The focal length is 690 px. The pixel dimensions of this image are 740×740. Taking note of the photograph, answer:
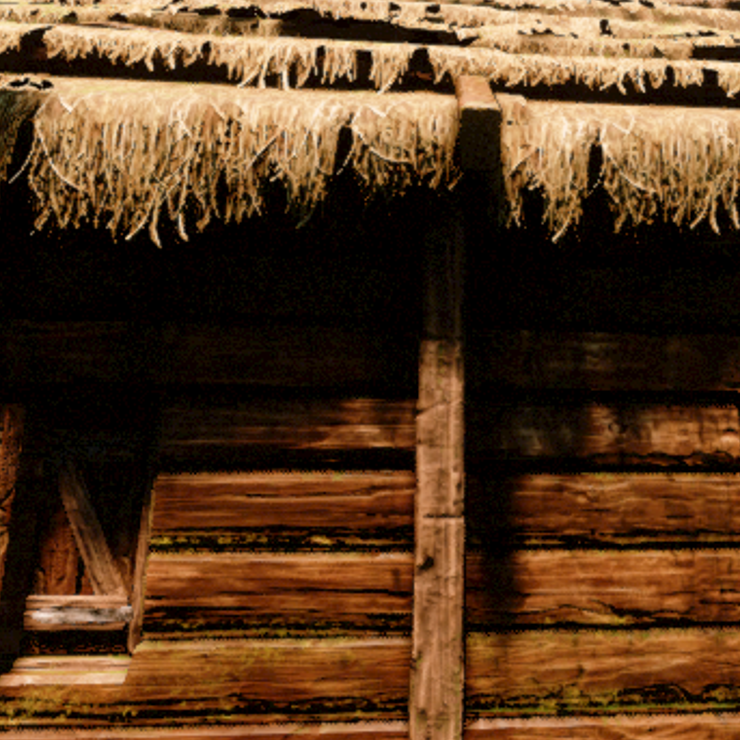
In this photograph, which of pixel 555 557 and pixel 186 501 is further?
pixel 186 501

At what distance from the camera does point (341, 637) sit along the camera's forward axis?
330cm

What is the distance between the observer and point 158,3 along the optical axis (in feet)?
17.9

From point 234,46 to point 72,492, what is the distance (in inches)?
96.9

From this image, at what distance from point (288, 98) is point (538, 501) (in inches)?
92.2

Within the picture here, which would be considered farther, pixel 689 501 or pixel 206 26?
pixel 206 26

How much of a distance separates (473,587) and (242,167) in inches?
87.4

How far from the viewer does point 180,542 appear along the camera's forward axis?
3420 millimetres

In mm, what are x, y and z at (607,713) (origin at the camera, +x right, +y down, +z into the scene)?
(1113, 1590, 3106)

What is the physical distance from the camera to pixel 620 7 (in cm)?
584

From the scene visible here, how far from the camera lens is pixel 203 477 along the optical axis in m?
3.47

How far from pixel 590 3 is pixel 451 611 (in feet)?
18.1

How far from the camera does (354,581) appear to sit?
331 cm

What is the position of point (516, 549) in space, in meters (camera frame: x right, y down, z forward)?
(0.72, 0.86, 3.28)

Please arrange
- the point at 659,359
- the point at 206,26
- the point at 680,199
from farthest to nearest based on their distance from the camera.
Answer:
the point at 206,26 > the point at 659,359 > the point at 680,199

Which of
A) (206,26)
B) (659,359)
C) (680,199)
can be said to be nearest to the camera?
(680,199)

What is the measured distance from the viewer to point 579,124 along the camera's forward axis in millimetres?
3190

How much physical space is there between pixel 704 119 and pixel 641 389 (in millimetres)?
1401

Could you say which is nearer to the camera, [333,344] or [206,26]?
[333,344]

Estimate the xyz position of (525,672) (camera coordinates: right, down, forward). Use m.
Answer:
(0.74, 1.39, 3.16)

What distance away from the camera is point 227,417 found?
350 centimetres

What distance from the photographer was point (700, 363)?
3280 mm

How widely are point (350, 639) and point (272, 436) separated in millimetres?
1008
